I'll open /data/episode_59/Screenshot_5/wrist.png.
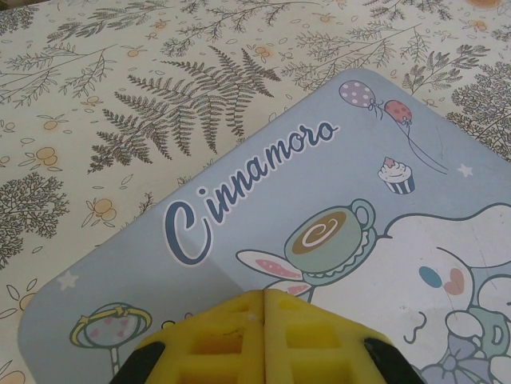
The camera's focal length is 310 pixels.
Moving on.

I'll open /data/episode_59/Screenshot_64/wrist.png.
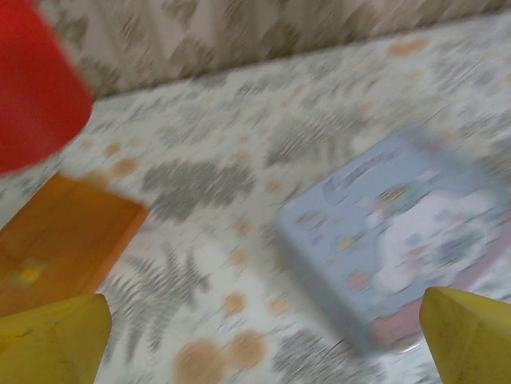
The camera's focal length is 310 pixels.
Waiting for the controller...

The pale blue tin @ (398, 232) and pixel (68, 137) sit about 22.3 cm from each other.
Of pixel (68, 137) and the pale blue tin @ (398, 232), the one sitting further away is the pale blue tin @ (398, 232).
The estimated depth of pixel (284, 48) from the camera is 50.0 cm.
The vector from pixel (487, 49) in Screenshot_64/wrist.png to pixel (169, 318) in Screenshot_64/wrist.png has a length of 61.3 cm.
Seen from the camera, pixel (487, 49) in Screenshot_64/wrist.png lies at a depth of 50.2 cm.
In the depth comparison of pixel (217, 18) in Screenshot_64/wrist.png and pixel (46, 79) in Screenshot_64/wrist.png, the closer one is pixel (46, 79) in Screenshot_64/wrist.png.
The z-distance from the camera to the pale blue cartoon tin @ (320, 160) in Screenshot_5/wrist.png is 12.5 cm.
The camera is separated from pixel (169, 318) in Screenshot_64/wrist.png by 27.3 cm.
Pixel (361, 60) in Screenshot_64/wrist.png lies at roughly 49.2 cm from the camera.
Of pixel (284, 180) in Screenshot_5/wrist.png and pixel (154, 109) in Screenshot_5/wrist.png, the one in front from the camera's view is pixel (284, 180) in Screenshot_5/wrist.png.
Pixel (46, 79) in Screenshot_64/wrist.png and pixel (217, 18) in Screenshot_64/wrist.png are 35.2 cm apart.
